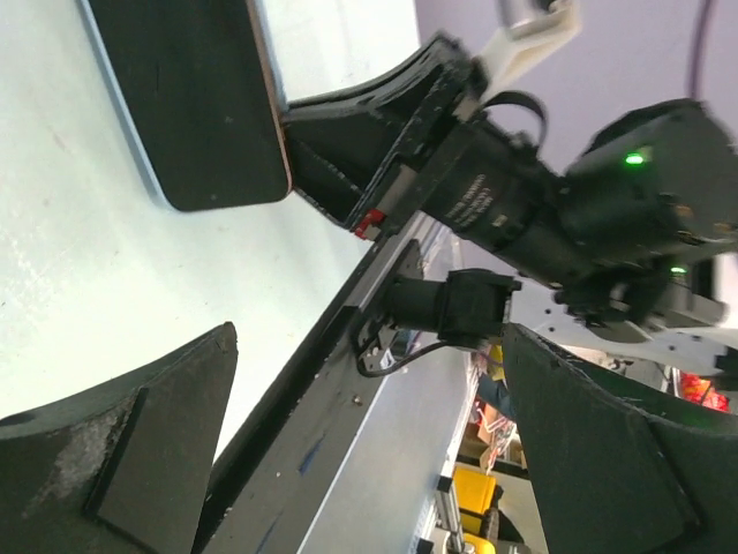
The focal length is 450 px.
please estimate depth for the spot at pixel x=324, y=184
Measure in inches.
The range from the camera to the spot at pixel x=324, y=184 is 9.6 in.
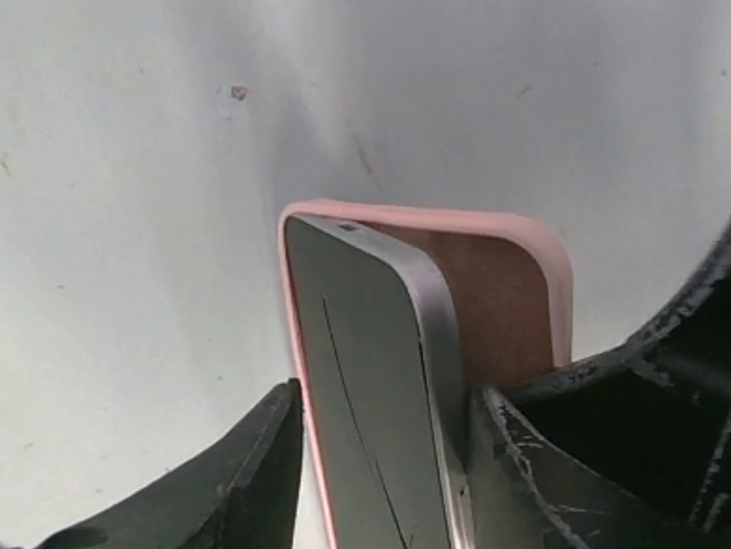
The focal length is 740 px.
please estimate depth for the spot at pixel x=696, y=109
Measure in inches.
The range from the camera to the spot at pixel x=696, y=109 is 7.5 in.
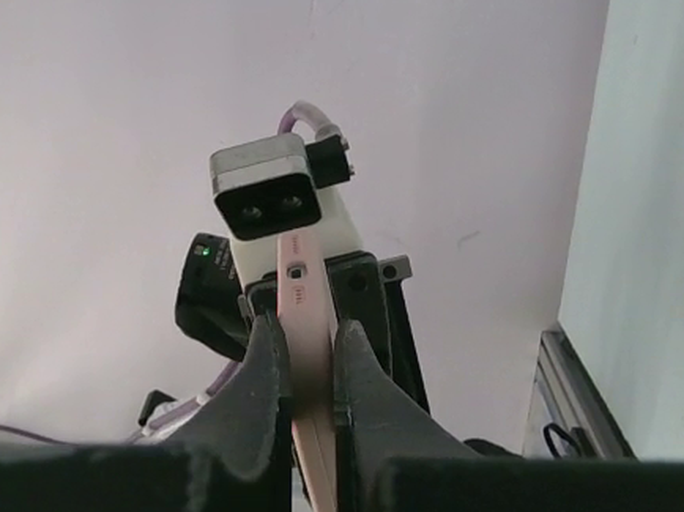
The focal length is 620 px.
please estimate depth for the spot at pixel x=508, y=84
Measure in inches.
The range from the camera to the spot at pixel x=508, y=84 is 29.3 in.
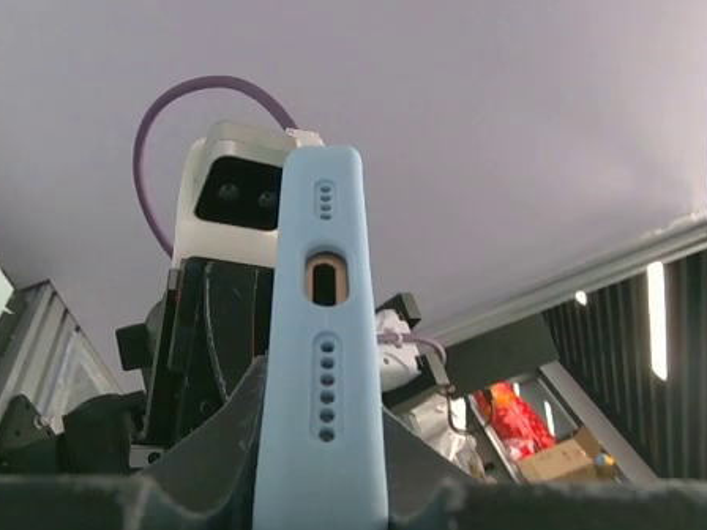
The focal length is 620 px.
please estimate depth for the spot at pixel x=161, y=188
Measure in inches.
The range from the camera to the spot at pixel x=161, y=188 is 30.0 in.
